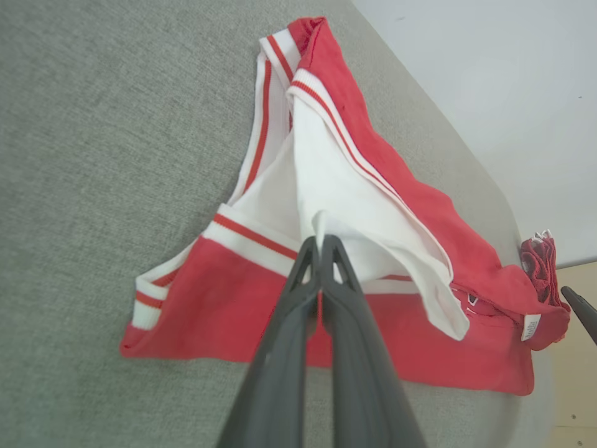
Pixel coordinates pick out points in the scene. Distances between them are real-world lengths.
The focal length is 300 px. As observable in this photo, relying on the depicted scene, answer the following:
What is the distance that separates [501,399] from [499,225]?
0.878ft

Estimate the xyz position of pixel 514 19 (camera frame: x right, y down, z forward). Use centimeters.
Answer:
(37.4, -35.6, 49.6)

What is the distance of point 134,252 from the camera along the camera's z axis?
11.8cm

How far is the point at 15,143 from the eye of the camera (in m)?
0.10

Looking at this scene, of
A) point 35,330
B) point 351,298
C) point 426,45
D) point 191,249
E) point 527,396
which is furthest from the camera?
point 426,45

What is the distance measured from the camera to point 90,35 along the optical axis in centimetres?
12.5

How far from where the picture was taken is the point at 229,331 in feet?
0.42

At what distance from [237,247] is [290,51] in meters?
0.13

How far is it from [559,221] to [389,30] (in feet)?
2.67

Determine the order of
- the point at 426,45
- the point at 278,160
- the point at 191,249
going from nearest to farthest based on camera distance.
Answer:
the point at 191,249
the point at 278,160
the point at 426,45

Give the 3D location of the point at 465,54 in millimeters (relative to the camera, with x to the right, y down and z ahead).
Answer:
(316, -322, 555)

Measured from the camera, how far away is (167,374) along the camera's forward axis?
0.12 metres

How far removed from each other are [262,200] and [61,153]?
7.6cm

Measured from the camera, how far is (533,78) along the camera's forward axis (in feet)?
1.87

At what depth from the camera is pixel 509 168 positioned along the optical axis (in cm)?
76.2

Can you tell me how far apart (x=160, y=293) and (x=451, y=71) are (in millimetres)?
677

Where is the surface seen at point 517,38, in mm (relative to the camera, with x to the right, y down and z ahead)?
(395, -337, 519)

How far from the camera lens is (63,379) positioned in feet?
0.32

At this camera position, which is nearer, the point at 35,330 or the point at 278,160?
the point at 35,330

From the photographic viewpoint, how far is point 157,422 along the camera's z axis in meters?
0.11

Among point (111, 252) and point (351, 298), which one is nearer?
point (351, 298)

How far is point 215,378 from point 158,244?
2.40 inches

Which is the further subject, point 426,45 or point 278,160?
point 426,45
